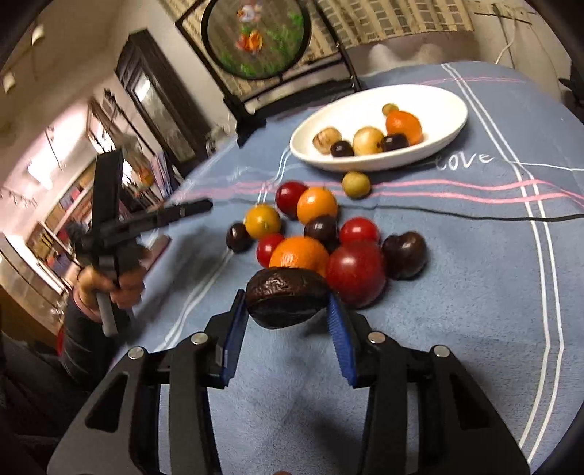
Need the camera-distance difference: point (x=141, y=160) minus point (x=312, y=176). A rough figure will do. 1.75 meters
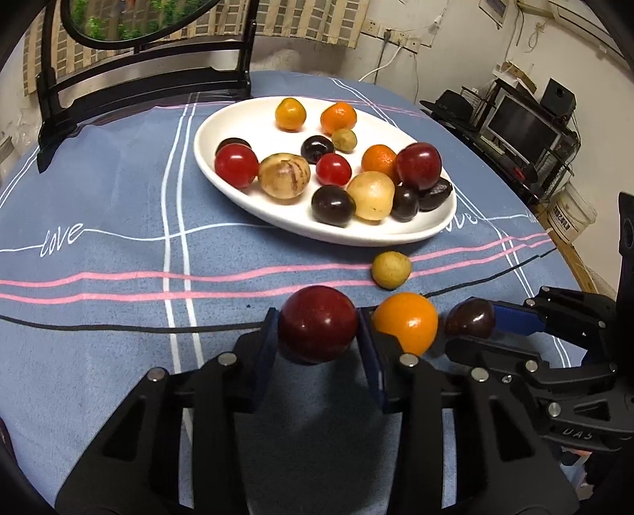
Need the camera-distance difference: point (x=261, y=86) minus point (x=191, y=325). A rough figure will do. 0.25 meters
